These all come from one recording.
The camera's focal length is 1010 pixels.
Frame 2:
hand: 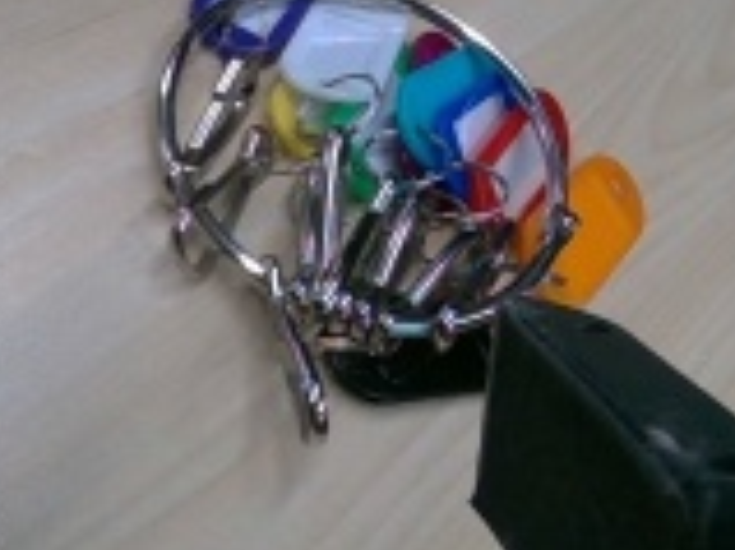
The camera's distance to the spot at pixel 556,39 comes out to 27.5 centimetres.
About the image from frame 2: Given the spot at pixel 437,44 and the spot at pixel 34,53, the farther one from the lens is the spot at pixel 437,44.
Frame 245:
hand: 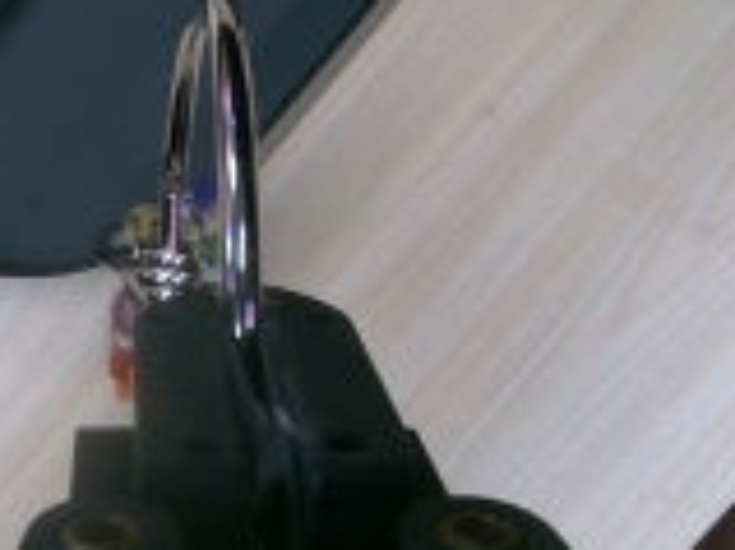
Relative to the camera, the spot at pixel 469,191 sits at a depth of 33.9 centimetres.
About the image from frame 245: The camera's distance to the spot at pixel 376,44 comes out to 32.9 centimetres.
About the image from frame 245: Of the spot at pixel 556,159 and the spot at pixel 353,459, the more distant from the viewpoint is the spot at pixel 556,159.
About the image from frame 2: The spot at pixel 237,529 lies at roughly 15.9 centimetres from the camera.
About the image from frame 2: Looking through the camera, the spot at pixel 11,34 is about 18.4 centimetres away.
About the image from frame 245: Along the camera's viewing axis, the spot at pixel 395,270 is 33.6 centimetres out.
